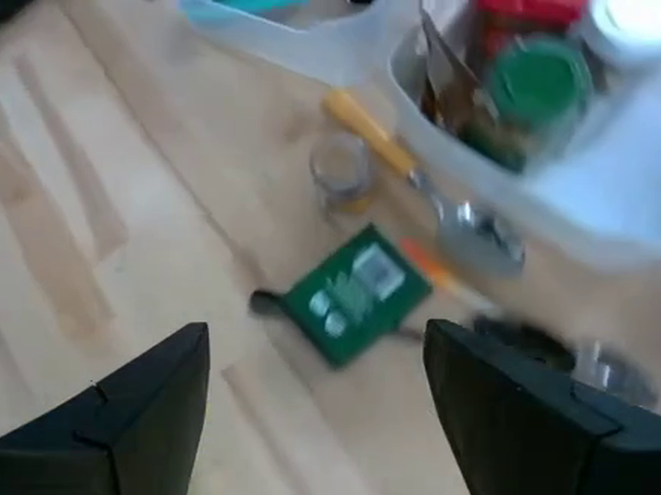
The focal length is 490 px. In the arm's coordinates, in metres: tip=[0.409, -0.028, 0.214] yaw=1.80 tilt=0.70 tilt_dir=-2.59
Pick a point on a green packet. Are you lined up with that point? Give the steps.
Green packet: at (351, 300)
Going straight down, the gripper lands at: (386, 392)
Gap right in the image ≈ -0.016 m
Gap up in the image ≈ 0.054 m
Image right, in the arm's axes = (cos(yaw), sin(yaw)) = (cos(1.80), sin(1.80)) = (-0.227, 0.974)
Image up, in the arm's axes = (-sin(yaw), cos(yaw)) = (-0.974, -0.227)
Move = gap right × image right + gap up × image up = -0.016 × (-0.227, 0.974) + 0.054 × (-0.974, -0.227) = (-0.049, -0.028) m
New position = tip + move = (0.409, -0.028) + (-0.049, -0.028) = (0.360, -0.056) m
Distance to move = √((-0.049)² + (-0.028)²) = 0.056 m
Lined up (within 0.02 m)? 0.056 ≥ 0.02, so no
